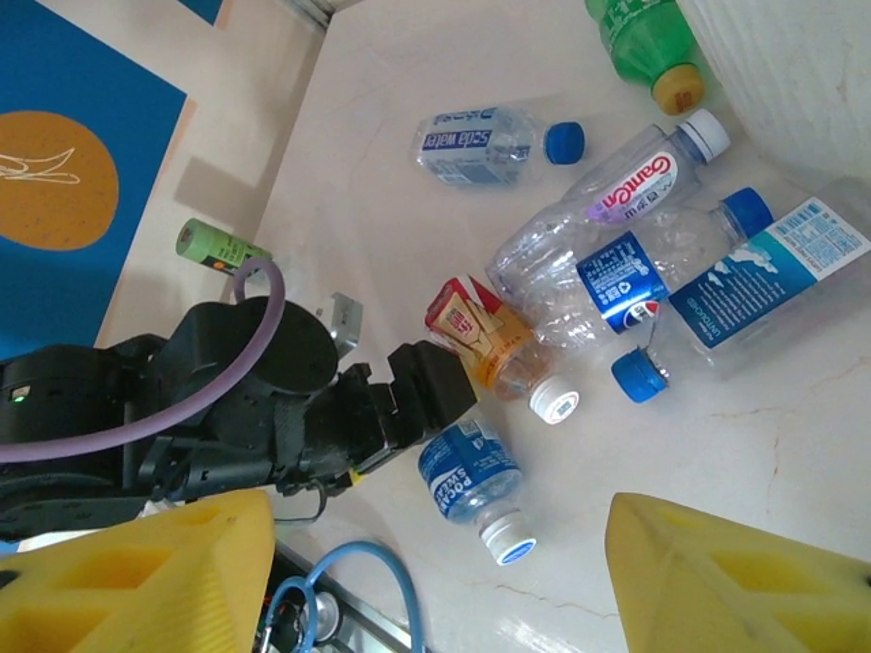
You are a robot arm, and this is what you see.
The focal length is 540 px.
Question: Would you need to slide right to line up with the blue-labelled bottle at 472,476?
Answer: Yes

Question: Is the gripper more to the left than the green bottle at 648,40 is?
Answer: Yes

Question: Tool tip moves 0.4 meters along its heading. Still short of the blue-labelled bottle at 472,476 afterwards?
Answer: No

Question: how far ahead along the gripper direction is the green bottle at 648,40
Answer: That'd be 0.356 meters.

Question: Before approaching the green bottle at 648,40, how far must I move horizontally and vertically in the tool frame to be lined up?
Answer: You'd move 0.147 meters right and 0.085 meters up.

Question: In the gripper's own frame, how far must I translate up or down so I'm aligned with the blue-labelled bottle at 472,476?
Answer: Move the gripper 0.176 meters down.

